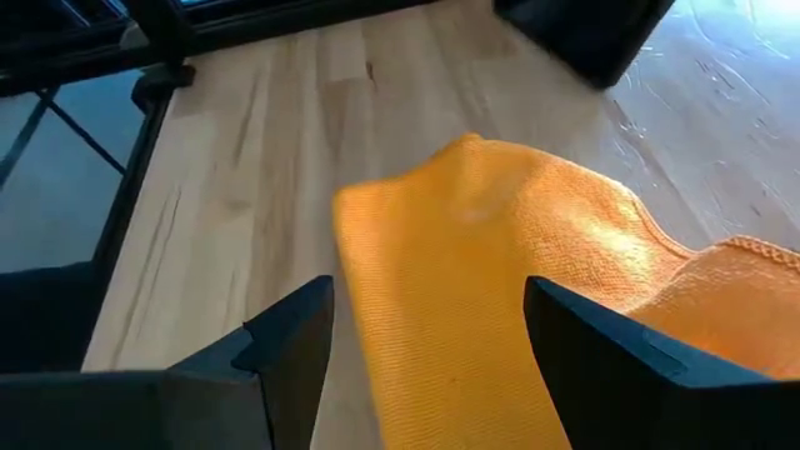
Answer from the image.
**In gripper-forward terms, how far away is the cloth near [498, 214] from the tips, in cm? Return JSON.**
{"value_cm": 12.0}

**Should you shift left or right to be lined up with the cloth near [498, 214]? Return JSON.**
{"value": "right"}

